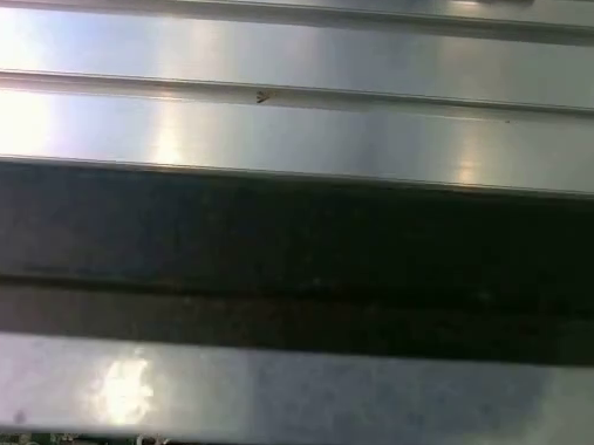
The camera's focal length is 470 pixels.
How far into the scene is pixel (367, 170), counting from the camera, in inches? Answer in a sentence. Measured from the camera, pixel (367, 170) is 8.4 inches away.
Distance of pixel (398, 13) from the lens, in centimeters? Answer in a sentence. From the lens, pixel (398, 13) is about 21.9 centimeters away.
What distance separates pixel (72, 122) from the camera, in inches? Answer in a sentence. Along the camera's viewing axis, pixel (72, 122) is 8.3 inches out.
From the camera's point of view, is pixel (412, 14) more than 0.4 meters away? no
